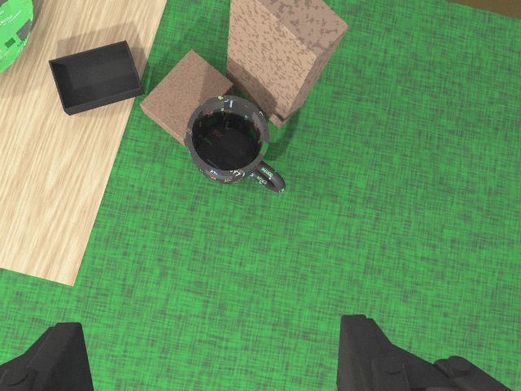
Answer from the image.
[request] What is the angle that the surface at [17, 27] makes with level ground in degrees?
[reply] 23 degrees
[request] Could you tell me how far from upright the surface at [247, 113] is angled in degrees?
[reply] 1 degree
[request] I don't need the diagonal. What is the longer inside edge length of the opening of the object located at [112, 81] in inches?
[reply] 3.0 in
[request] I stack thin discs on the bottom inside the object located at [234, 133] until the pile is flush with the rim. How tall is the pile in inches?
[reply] 2.8 in
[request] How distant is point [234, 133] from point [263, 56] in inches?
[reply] 4.5 in
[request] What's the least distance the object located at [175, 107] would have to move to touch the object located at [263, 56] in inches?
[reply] 0.3 in
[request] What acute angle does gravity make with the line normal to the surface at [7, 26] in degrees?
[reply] 1 degree
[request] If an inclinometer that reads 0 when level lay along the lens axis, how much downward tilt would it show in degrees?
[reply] 80 degrees
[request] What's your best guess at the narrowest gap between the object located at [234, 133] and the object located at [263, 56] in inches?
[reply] 1.0 in
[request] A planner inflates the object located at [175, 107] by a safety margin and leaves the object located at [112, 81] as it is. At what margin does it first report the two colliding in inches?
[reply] 0.5 in
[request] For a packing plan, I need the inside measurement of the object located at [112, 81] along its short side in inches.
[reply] 2.0 in
